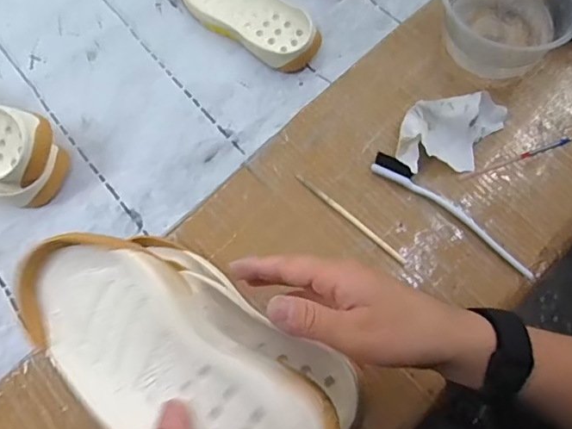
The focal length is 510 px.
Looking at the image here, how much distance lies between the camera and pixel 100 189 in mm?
530

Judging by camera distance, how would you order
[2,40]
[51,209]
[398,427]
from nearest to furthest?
[398,427] < [51,209] < [2,40]

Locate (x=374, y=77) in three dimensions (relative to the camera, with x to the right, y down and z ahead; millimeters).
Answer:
(93, -144, 522)

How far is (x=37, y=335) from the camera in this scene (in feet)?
1.095

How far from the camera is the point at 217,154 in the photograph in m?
0.537

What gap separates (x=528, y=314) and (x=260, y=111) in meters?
0.884

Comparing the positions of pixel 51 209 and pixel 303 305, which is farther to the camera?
pixel 51 209

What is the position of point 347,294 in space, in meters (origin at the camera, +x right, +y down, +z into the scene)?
(0.036, 0.044, 0.302)

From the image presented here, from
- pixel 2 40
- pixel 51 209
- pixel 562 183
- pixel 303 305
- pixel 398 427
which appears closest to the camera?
pixel 303 305

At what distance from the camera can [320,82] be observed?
1.835 ft

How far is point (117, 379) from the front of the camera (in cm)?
32.5

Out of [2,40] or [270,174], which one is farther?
[2,40]

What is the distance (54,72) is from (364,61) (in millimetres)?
347

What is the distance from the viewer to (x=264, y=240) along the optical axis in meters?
0.470

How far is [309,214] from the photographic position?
0.475 metres

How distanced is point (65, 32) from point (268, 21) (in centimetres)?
23.7

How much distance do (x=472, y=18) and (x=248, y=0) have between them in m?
0.256

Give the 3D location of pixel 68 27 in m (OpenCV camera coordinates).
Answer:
(-0.254, -0.220, 0.596)

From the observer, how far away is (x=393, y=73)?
1.723ft

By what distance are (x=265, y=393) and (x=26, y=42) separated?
514mm

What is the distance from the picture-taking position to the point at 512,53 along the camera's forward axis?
0.451 meters

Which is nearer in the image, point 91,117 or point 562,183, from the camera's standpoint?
point 562,183

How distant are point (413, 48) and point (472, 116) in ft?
0.368
